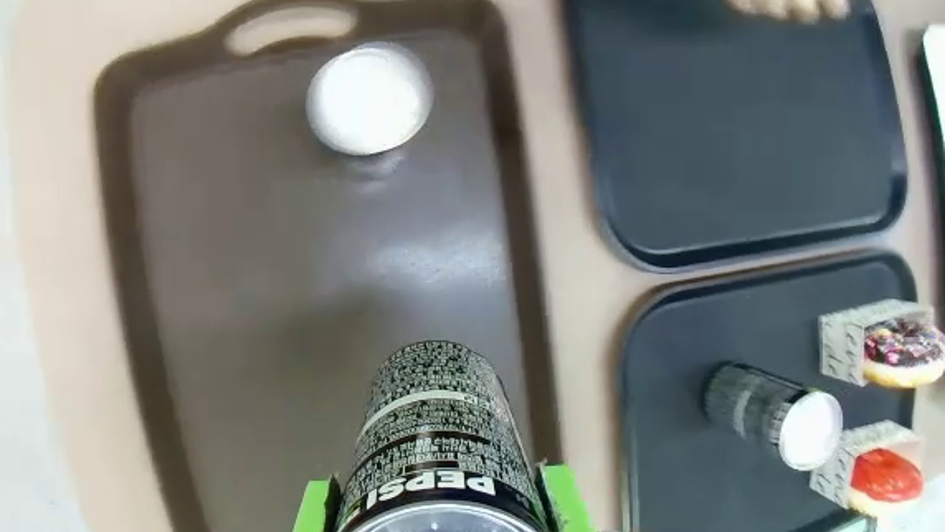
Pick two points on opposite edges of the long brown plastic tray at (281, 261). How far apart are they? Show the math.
Actual size ≈ 28.5 cm
Opposite edges: (122, 313), (534, 242)
Apparent size = sqrt((534 - 122)^2 + (313 - 242)^2) = 418 px
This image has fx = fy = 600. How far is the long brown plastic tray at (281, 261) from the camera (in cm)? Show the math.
Depth = focal length * actual size / apparent size = 600 * 28.5 / 418 = 40.9 cm
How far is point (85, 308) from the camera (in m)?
0.390
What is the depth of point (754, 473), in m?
0.446
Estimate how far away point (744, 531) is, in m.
0.455
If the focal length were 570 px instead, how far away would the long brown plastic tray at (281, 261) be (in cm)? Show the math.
Depth = focal length * actual size / apparent size = 570 * 28.5 / 418 = 38.9 cm
